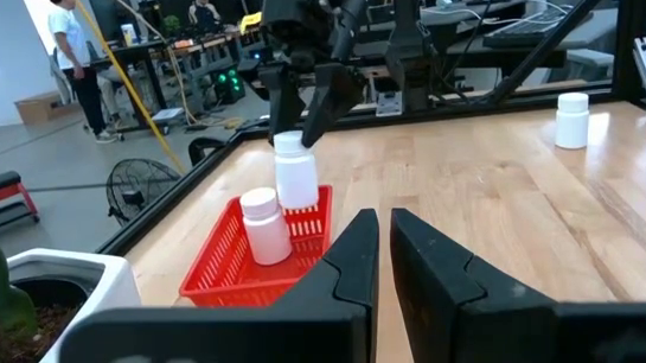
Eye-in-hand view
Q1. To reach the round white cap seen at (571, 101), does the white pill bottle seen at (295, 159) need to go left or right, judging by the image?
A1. right

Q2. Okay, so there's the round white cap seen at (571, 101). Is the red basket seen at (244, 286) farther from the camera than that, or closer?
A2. closer

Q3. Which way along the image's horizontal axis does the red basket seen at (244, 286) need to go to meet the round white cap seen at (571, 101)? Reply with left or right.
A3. right

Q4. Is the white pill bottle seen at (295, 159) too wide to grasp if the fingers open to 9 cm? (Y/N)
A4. N

